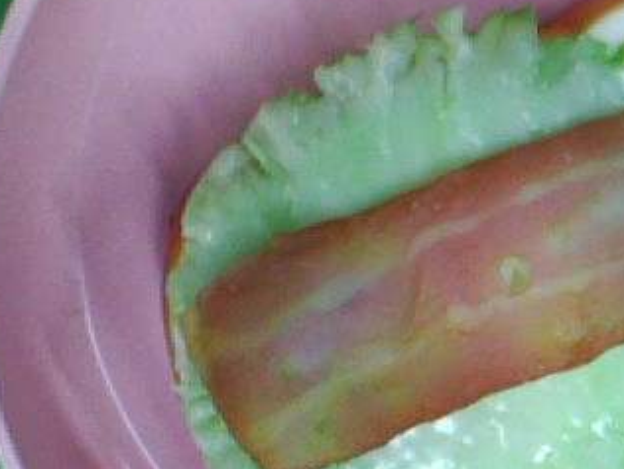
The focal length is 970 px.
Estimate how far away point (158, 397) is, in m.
0.197
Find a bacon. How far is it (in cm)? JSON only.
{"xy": [623, 227], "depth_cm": 17.1}
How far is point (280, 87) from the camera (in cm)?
19.1
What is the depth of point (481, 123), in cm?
17.5
